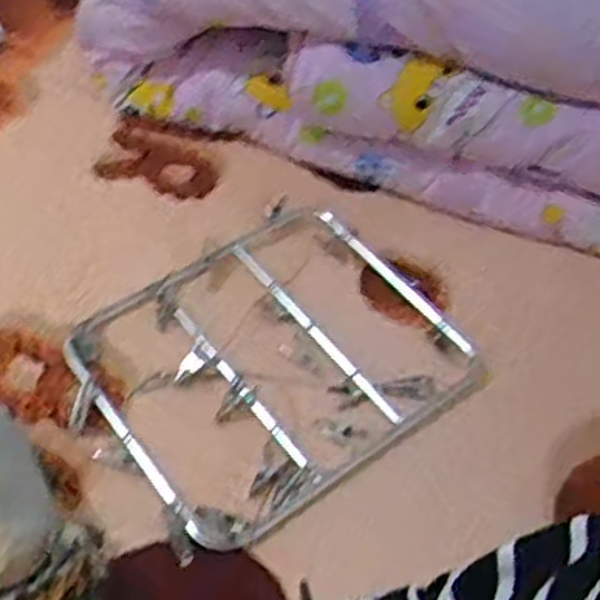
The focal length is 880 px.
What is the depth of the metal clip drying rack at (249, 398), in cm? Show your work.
Edge pixels: (113, 468), (402, 262)
Actual span: about 32.9 cm
Span in the image = sqrt((402 - 113)^2 + (468 - 262)^2) = 355 px
Depth = focal length * actual span / span in the image = 880 * 32.9 / 355 = 81.6 cm
